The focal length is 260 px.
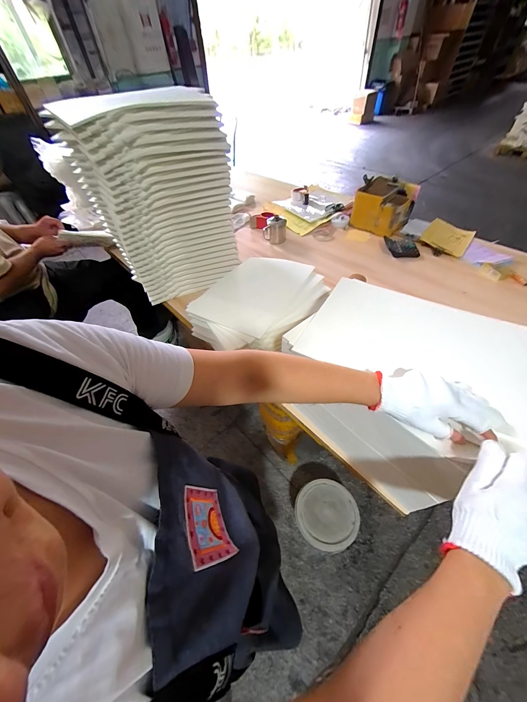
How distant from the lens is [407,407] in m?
0.36

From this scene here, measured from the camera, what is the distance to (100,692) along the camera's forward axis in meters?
0.14

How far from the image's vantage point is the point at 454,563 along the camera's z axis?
0.861ft

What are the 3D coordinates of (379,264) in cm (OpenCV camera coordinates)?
(50.5, -37.1, 113.8)

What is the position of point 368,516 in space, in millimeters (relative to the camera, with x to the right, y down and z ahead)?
(514, 820, 1242)

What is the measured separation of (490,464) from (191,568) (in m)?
0.35

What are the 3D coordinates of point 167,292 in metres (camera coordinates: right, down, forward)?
(-0.376, -0.224, 1.006)

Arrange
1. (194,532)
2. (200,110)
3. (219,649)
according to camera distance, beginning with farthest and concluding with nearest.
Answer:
(200,110)
(194,532)
(219,649)

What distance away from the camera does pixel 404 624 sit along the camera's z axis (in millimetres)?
240

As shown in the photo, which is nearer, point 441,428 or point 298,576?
point 441,428

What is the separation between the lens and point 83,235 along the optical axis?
107.1cm

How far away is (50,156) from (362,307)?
1990 mm

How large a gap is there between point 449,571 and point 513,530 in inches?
2.99

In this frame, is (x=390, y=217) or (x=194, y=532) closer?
(x=194, y=532)

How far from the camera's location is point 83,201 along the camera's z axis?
1.67 metres

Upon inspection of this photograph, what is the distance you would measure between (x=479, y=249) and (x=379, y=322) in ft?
3.07

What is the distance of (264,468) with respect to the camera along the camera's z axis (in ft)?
4.61

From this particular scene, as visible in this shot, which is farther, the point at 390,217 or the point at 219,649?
the point at 390,217

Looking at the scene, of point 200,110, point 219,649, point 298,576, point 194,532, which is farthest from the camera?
point 298,576

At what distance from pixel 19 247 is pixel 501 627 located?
2.45 metres

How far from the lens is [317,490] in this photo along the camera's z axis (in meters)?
1.09

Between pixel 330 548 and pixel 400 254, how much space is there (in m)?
1.25

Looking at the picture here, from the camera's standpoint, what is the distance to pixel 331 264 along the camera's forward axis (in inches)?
46.12
